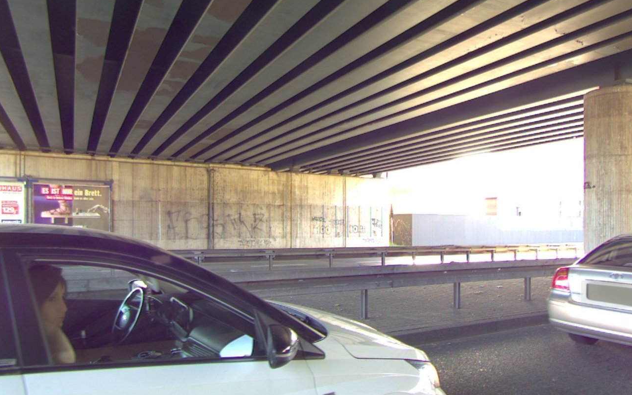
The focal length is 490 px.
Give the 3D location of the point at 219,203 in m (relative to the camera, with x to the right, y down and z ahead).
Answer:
(-5.57, 0.34, 27.43)

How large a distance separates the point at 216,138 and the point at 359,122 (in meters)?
7.88

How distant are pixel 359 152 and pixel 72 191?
15.4 metres

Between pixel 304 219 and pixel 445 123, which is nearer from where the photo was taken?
pixel 445 123

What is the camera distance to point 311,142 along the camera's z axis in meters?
23.6

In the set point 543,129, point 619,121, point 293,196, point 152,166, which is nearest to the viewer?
point 619,121

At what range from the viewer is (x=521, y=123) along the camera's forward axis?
64.6 feet

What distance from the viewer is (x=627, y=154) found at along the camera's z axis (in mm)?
12850

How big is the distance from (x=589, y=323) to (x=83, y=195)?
2276 centimetres

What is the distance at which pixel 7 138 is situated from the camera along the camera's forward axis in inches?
834

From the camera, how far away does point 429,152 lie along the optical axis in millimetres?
27235

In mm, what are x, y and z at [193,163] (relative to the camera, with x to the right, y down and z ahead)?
(-6860, -1830, 26553)

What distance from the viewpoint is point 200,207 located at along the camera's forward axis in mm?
26729

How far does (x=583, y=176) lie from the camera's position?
43.9ft

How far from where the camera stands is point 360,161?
31350 mm

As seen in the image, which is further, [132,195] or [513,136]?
[132,195]

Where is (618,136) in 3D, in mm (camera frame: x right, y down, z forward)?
(7441, -1425, 12913)

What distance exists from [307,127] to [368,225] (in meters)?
15.3

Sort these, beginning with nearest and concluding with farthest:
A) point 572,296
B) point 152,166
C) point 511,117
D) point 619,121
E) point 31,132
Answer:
point 572,296 < point 619,121 < point 511,117 < point 31,132 < point 152,166

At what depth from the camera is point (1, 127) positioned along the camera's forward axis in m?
18.5

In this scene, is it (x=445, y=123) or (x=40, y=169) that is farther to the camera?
(x=40, y=169)

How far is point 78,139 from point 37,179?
2.84 m

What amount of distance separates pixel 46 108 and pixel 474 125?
53.0 feet
